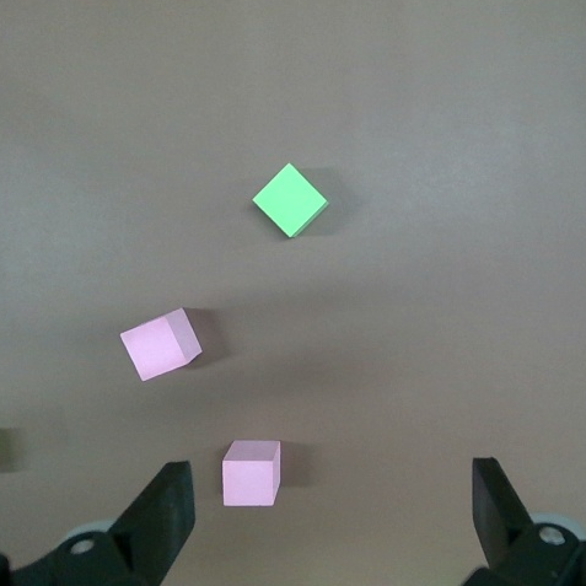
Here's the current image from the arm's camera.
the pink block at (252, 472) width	7.3 cm
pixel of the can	No can in view
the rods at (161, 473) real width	No rods in view
